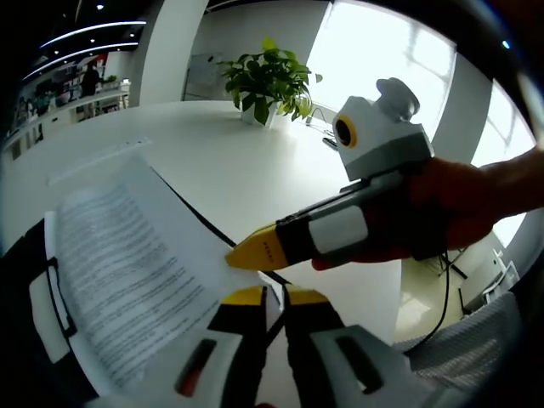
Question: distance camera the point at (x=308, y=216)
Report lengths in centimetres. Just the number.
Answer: 10.0

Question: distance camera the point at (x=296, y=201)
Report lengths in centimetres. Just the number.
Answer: 29.6

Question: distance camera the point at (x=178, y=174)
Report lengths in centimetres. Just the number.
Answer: 26.7

